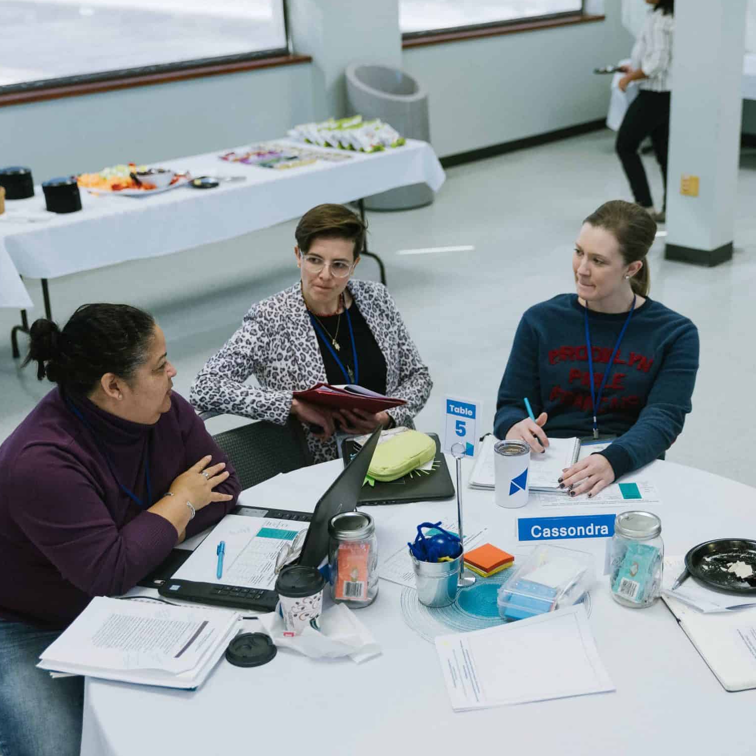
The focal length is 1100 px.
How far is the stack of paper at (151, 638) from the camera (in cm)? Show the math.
Edge pixels: (38, 665), (239, 617)
Actual span: about 35.1 cm
Span in the image = sqrt((239 - 38)^2 + (665 - 617)^2) = 207 px
Distance = focal length * actual span / span in the image = 1100 * 35.1 / 207 = 186.5 cm
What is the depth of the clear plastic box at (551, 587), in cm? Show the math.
Edge pixels: (498, 592), (592, 565)
Actual span: about 18.0 cm
Span in the image = sqrt((592 - 498)^2 + (592 - 565)^2) = 98 px
Distance = focal length * actual span / span in the image = 1100 * 18.0 / 98 = 202.0 cm
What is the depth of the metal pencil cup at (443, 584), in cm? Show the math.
Edge pixels: (415, 580), (475, 580)
Actual span: about 10.9 cm
Span in the image = 475 - 415 = 60 px
Distance = focal length * actual span / span in the image = 1100 * 10.9 / 60 = 199.8 cm
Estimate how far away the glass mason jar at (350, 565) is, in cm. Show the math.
Edge pixels: (352, 511), (354, 609)
Actual span: about 17.8 cm
Span in the image = sqrt((354 - 352)^2 + (609 - 511)^2) = 98 px
Distance = focal length * actual span / span in the image = 1100 * 17.8 / 98 = 199.8 cm
